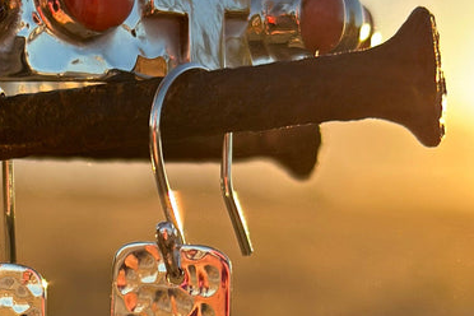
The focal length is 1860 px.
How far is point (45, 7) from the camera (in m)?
0.184
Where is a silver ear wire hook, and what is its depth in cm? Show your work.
Location: (162, 180)
Opposite edges: (168, 71), (171, 278)
Size in pixels = √((171 − 168)² + (278 − 71)²) = 207 px
True size ≈ 1.9 cm
Distance = focal length × true size / size in pixels = 1860 × 1.9 / 207 = 17.1 cm
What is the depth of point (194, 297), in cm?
17.6
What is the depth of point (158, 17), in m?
0.187
